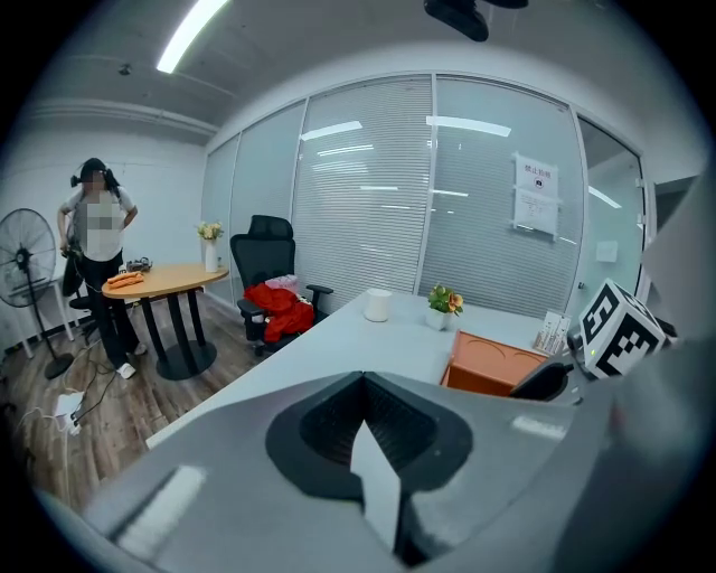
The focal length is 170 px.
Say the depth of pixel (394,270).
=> 1.084m
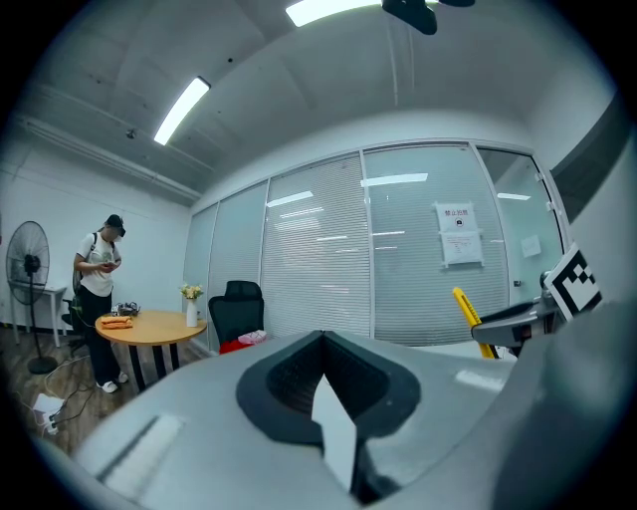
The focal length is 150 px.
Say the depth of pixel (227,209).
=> 1.870m
